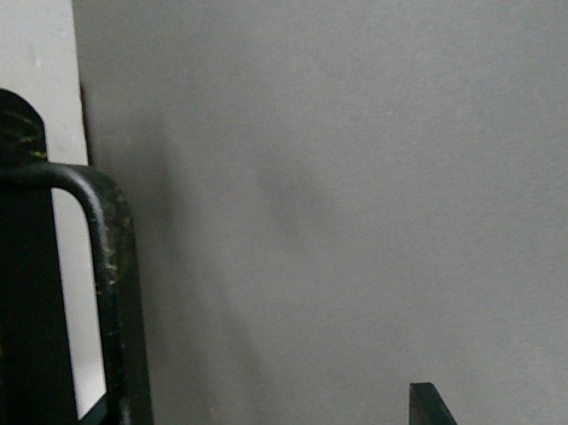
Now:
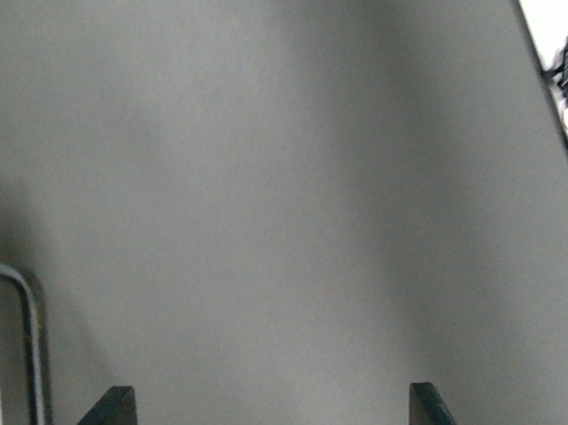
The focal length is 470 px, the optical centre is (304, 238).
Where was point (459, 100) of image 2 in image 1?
out of view
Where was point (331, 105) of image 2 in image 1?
out of view
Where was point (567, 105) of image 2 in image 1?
out of view
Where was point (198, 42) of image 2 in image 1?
out of view
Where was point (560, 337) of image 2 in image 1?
out of view
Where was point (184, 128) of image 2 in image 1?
[547, 7]
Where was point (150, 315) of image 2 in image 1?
[488, 281]
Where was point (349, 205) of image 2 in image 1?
out of view
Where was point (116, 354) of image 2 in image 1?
[439, 331]
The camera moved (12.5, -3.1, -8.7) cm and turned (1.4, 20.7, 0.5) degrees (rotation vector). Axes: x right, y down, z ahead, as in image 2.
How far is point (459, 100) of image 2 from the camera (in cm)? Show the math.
In image 1: out of view, so can't triangulate
Depth ≈ 40.6 cm
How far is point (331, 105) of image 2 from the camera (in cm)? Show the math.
In image 1: out of view, so can't triangulate
Depth ≈ 38.4 cm
